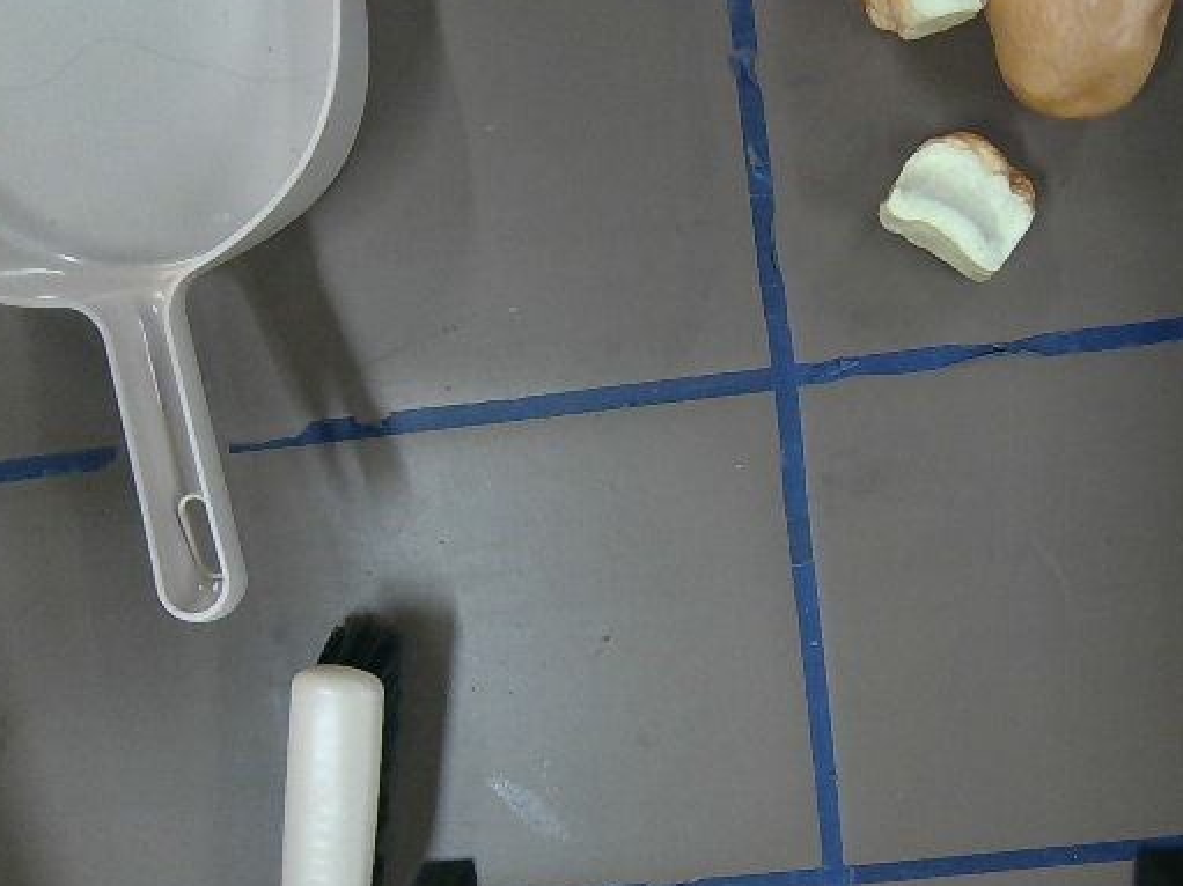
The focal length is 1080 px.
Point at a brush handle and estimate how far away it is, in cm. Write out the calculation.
Position in the image: (334, 746)
Edges: (285, 831), (373, 836)
Apparent span = √((373 - 285)² + (836 - 831)²) = 88 px
Physical span ≈ 3.7 cm
Distance from the camera = focal length × physical span / apparent span = 1080 × 3.7 / 88 = 45.4 cm
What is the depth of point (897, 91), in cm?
44.0
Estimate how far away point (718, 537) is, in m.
0.480
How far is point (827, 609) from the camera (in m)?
0.484
